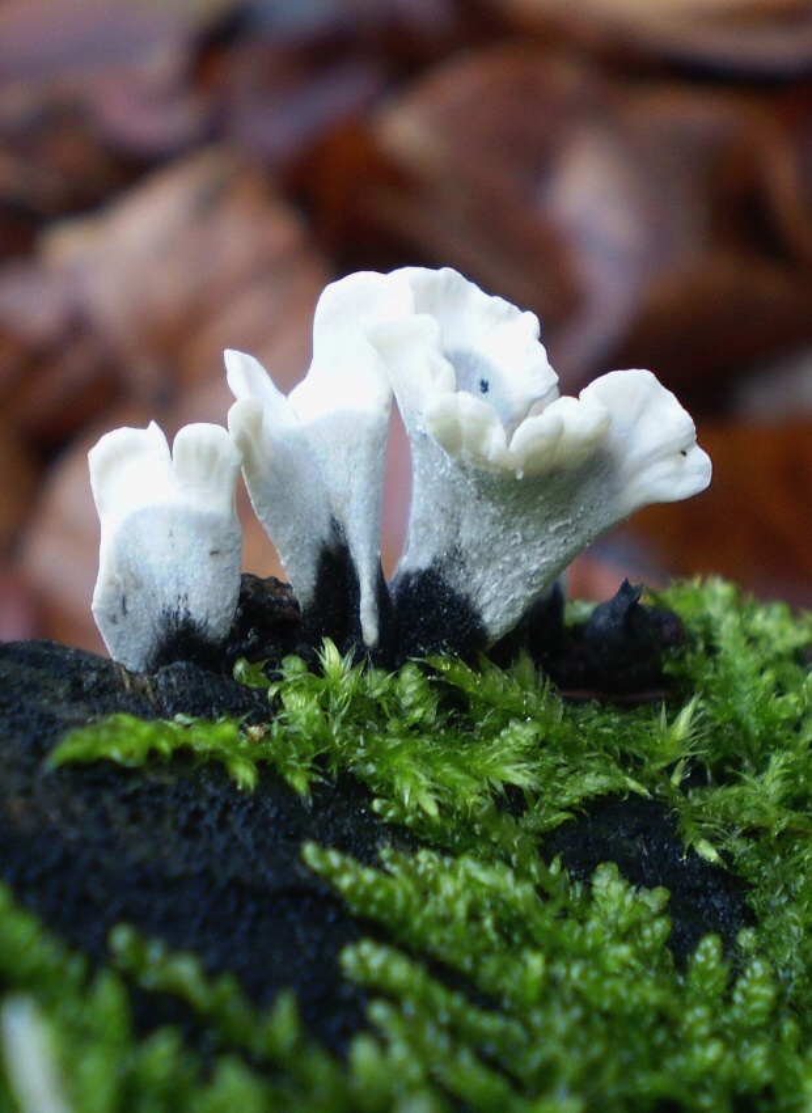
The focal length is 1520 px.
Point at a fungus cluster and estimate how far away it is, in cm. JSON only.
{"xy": [330, 477], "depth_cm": 10.2}
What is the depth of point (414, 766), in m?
0.09
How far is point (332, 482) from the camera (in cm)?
10.2
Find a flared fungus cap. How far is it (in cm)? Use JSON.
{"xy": [516, 453], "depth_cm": 9.1}
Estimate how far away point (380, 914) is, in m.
0.08
